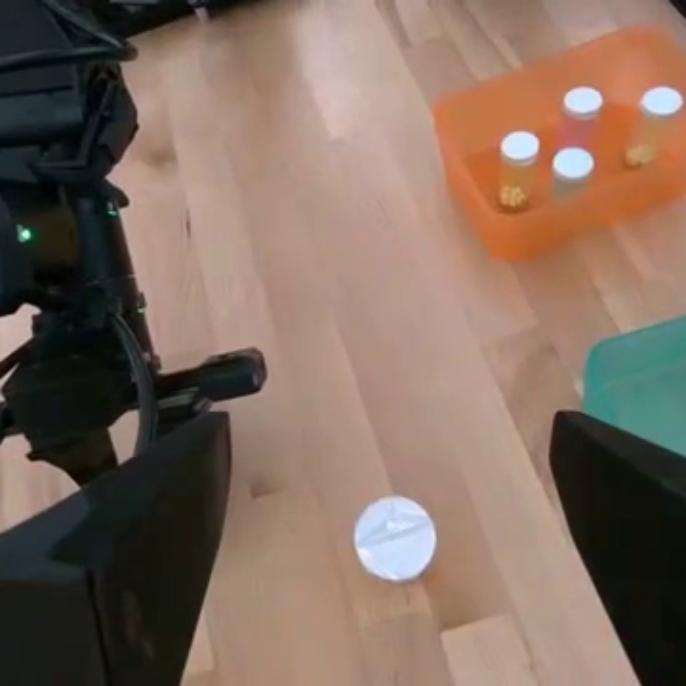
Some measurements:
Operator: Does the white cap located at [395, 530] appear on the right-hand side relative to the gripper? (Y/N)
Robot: Y
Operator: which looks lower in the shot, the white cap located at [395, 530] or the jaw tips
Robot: the white cap located at [395, 530]
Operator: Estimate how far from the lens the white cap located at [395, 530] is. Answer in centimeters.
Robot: 34 cm
